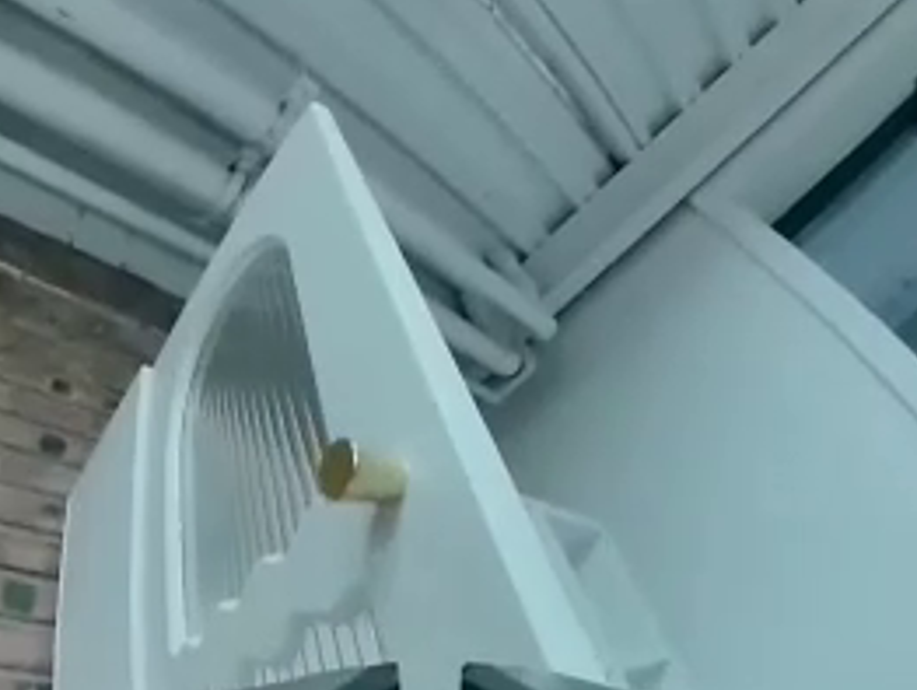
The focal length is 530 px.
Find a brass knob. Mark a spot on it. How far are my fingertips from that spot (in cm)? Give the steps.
Where the fingertips would meet: pixel (475, 645), depth ~ 11.0 cm
Brass knob: pixel (348, 474), depth ~ 14.9 cm
Ahead = object depth - fingertip depth = 14.9 - 11.0 = 3.9 cm
Right of the fingertips ~ -3.4 cm
Down from the fingertips ~ -3.3 cm
Total distance = sqrt(ahead**2 + right**2 + down**2) = sqrt(3.9**2 + (-3.4)**2 + (-3.3)**2) = 6.1 cm
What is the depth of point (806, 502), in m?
1.10
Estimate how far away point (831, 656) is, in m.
0.95
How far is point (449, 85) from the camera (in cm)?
131.7
